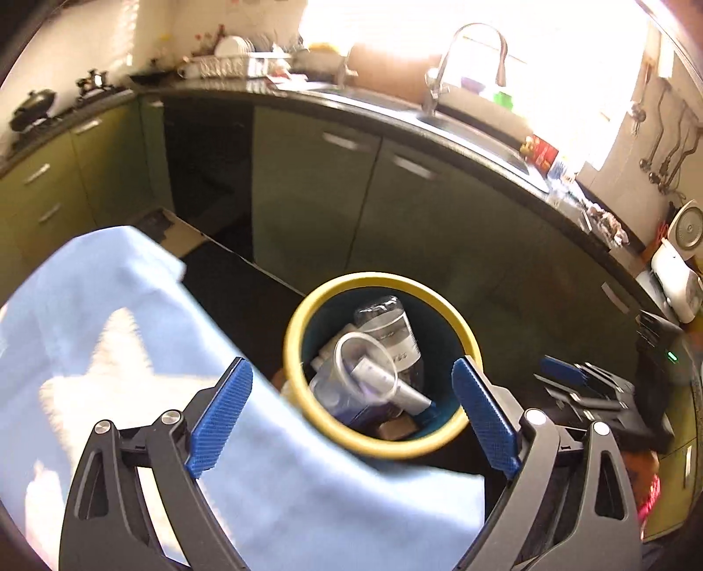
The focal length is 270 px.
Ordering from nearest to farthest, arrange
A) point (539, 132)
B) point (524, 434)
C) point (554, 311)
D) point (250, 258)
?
point (524, 434) → point (554, 311) → point (539, 132) → point (250, 258)

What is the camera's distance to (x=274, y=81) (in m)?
0.678

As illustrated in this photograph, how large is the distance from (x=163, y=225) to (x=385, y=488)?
1.591 m

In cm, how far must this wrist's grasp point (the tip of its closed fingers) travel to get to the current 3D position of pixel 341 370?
12.5

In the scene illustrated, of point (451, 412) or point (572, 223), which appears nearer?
point (451, 412)

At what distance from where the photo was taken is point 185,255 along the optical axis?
1103mm

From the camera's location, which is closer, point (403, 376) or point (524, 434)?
point (524, 434)

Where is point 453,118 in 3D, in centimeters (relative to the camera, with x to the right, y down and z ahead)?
(39.7, -65.1, 82.6)

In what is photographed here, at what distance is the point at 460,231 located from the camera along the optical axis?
1.928 ft

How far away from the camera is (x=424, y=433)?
0.922ft

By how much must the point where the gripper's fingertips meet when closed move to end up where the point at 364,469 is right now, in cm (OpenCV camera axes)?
(1.1, 9.9, 3.8)

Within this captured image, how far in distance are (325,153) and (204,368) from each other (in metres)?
0.599

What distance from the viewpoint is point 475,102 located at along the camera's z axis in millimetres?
762

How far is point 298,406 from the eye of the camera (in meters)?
0.236

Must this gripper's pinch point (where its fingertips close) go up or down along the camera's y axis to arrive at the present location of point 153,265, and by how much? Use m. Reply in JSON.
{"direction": "up", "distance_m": 0.061}

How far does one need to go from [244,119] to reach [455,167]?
0.613 metres

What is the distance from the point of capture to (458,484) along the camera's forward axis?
0.194 meters

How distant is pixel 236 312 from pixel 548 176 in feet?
3.982

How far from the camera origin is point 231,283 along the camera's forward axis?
1.057 metres

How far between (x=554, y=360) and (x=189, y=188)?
1.318m

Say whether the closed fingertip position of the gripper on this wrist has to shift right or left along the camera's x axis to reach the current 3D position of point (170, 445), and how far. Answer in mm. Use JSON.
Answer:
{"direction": "left", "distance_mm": 48}

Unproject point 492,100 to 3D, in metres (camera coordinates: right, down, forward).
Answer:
(0.537, -0.709, 0.721)

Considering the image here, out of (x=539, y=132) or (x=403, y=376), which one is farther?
(x=539, y=132)

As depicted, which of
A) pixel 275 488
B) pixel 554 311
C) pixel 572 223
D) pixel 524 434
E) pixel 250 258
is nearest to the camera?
pixel 524 434

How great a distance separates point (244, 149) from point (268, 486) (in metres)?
0.863

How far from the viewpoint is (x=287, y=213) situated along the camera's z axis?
821 mm

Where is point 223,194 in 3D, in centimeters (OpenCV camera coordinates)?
(-48.2, -36.4, 91.0)
